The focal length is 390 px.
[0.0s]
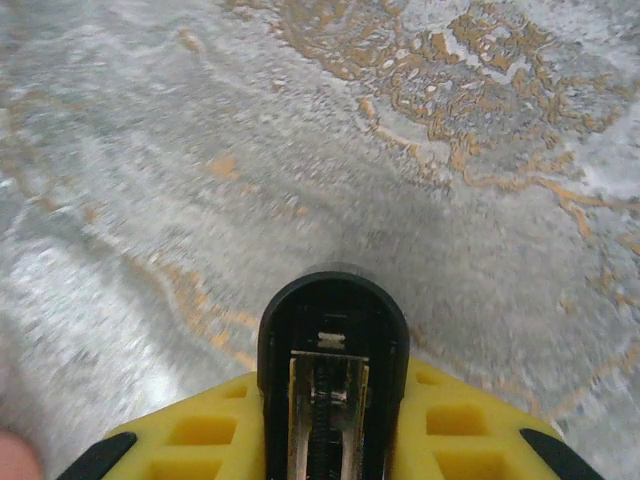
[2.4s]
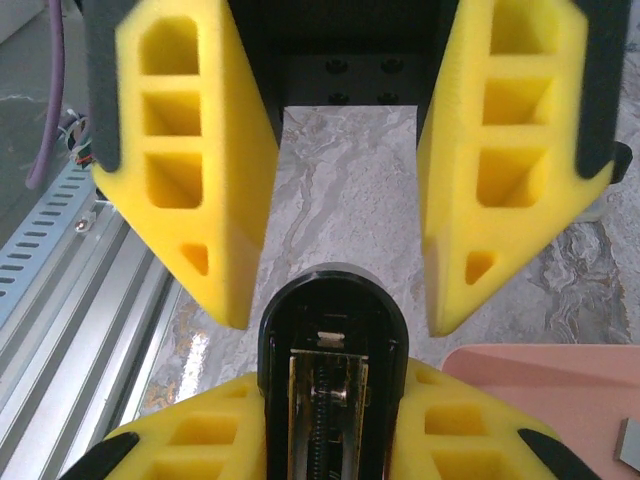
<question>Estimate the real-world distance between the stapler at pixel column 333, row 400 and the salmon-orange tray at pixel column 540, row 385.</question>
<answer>Estimated: 8.7 inches.</answer>
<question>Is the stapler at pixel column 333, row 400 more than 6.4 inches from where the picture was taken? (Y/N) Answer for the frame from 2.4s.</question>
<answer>N</answer>
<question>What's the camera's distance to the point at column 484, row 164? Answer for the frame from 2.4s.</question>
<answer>Somewhere near 2.7 inches.</answer>
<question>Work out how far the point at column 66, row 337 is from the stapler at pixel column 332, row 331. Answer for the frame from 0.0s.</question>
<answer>They're about 4.2 inches apart.</answer>
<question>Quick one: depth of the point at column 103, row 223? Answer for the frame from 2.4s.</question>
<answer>About 12.4 inches from the camera.</answer>
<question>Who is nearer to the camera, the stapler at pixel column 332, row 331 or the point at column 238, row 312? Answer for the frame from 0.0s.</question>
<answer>The stapler at pixel column 332, row 331, by the look of it.</answer>
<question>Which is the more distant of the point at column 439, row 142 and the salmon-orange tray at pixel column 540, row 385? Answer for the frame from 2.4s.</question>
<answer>It's the salmon-orange tray at pixel column 540, row 385.</answer>
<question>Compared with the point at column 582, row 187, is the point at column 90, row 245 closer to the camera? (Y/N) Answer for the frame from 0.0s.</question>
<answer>N</answer>
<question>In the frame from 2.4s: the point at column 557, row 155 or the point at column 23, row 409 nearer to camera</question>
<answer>The closer one is the point at column 557, row 155.</answer>
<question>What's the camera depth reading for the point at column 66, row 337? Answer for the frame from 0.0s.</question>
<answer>I'd estimate 5.1 inches.</answer>
